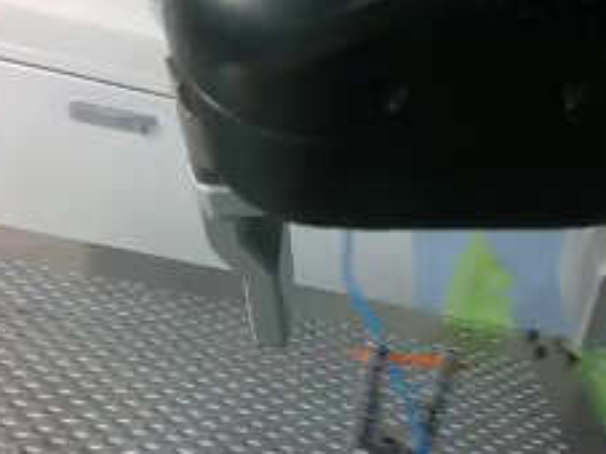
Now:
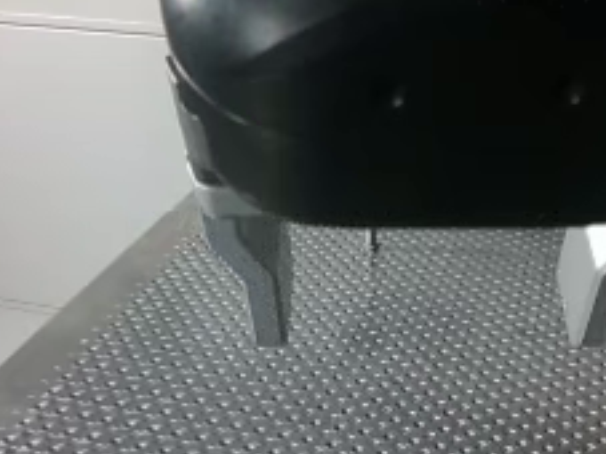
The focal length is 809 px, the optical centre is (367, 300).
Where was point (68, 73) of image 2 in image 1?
out of view
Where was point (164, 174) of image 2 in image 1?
out of view
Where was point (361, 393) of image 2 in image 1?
out of view
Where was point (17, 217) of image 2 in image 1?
out of view
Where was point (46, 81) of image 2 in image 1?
out of view
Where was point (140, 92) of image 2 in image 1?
out of view
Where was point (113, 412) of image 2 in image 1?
out of view
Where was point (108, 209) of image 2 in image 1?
out of view
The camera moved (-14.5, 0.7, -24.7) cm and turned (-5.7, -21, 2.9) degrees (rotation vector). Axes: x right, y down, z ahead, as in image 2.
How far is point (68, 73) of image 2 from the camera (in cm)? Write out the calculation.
In image 1: out of view, so can't triangulate
Depth ≈ 154.2 cm
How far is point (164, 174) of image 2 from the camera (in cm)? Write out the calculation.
In image 1: out of view, so can't triangulate
Depth ≈ 161.7 cm
